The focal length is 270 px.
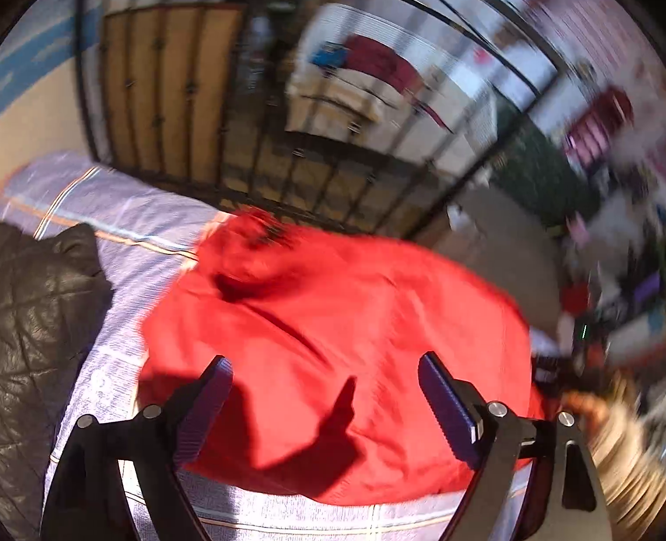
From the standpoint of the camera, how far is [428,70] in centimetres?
121.2

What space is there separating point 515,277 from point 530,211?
1.23 meters

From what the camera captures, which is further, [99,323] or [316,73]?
[316,73]

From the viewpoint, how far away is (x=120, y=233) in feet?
0.96

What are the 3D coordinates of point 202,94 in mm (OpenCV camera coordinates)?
(-356, -493, 565)

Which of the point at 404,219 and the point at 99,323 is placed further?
the point at 404,219

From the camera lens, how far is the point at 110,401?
0.20 m

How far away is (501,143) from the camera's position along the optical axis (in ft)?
1.81

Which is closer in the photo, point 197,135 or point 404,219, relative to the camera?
point 197,135

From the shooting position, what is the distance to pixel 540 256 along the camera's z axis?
1.83m

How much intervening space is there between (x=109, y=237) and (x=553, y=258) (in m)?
2.96

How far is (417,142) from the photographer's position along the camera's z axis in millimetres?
1123

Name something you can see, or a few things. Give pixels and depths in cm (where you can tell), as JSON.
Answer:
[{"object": "black quilted jacket", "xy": [29, 329]}, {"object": "red padded jacket", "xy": [348, 303]}, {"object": "blue checked bedsheet", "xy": [121, 224], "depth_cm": 30.1}]

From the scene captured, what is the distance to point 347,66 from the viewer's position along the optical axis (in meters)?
1.12

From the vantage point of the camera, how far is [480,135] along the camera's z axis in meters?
1.28

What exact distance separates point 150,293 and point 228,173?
794mm

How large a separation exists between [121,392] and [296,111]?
3.853 feet

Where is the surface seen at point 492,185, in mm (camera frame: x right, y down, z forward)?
(1467, -786, 2073)
